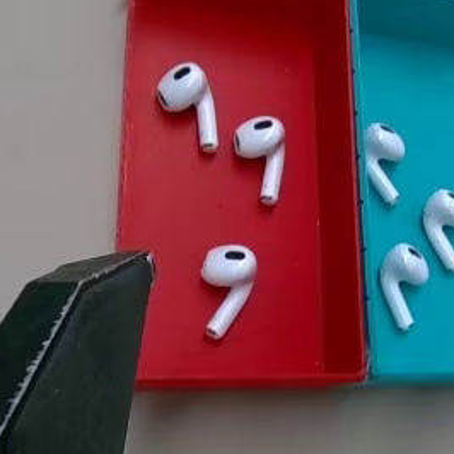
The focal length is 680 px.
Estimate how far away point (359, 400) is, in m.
0.230
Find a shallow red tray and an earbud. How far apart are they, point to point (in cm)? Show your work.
Shallow red tray: at (251, 16), depth ~ 25.7 cm
Earbud: at (403, 265), depth ~ 24.1 cm
Gap across the image ~ 11.0 cm
Depth gap = 25.7 - 24.1 = 1.6 cm
Total distance = sqrt(gap across the image**2 + depth gap**2) = sqrt(11.0**2 + 1.6**2) = 11.1 cm
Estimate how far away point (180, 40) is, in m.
0.246
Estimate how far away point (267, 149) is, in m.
0.234
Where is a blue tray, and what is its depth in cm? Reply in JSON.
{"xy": [419, 41], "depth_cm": 28.4}
